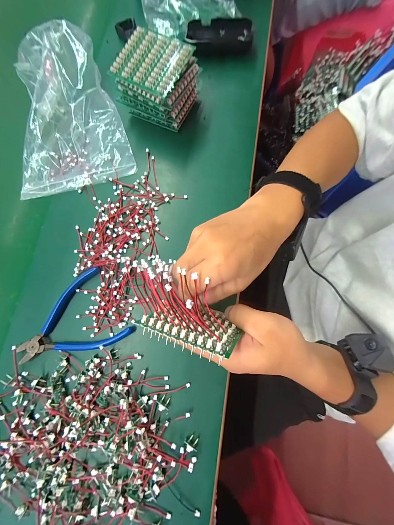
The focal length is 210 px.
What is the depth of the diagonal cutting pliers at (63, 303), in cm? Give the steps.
Edges: (98, 267), (19, 364)
Physical size across the line of sight ≈ 16.3 cm
Size in pixels = √((98 − 19)² + (364 − 267)²) = 125 px
Depth = focal length × physical size / size in pixels = 210 × 16.3 / 125 = 27.4 cm
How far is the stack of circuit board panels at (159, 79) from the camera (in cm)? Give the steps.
Edges: (110, 66), (195, 101)
Physical size across the line of sight ≈ 13.4 cm
Size in pixels = √((195 − 110)² + (101 − 66)²) = 92 px
Depth = focal length × physical size / size in pixels = 210 × 13.4 / 92 = 30.6 cm
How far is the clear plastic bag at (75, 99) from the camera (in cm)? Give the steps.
Edges: (61, 19), (61, 193)
Physical size across the line of sight ≈ 25.3 cm
Size in pixels = 193 − 19 = 174 px
Depth = focal length × physical size / size in pixels = 210 × 25.3 / 174 = 30.5 cm
